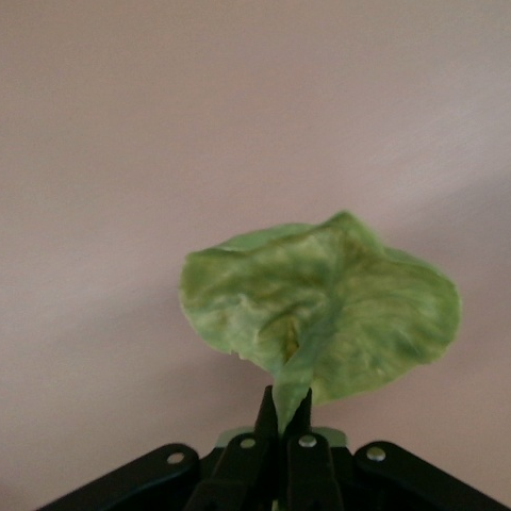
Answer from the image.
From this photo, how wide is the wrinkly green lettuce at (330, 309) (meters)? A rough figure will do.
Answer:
About 0.11 meters.
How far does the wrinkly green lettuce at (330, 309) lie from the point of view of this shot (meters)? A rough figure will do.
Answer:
About 0.20 meters.
